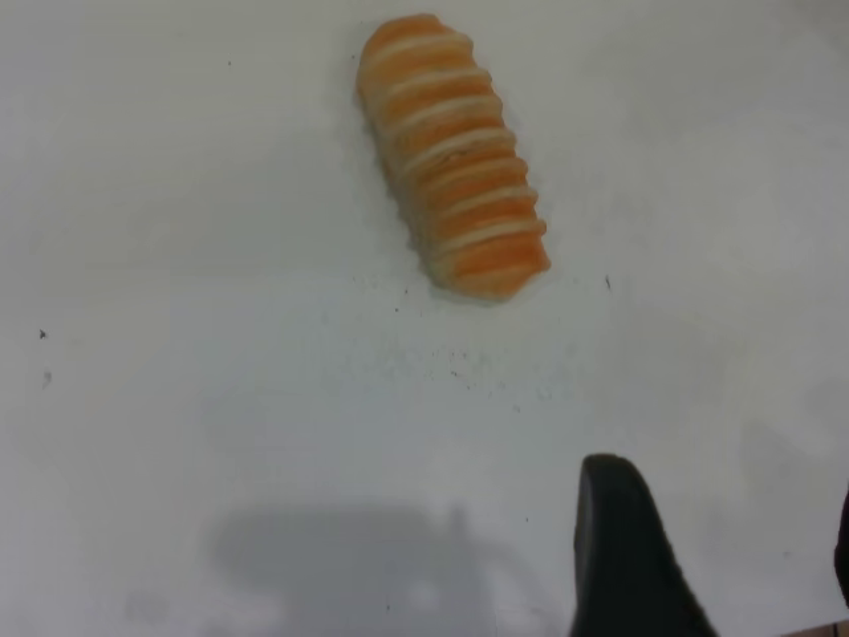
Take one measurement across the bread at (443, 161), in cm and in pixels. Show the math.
Real size ~ 6.3 cm
Edges: (392, 182), (513, 134)
Apparent size = sqrt((513 - 392)**2 + (182 - 134)**2) = 130 px
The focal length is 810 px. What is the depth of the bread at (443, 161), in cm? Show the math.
Distance = focal length * real size / apparent size = 810 * 6.3 / 130 = 39.3 cm
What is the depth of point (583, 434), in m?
0.394
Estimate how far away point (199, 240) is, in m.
0.397
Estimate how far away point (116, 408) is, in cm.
37.4
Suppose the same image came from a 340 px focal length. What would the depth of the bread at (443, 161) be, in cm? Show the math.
Distance = focal length * real size / apparent size = 340 * 6.3 / 130 = 16.5 cm
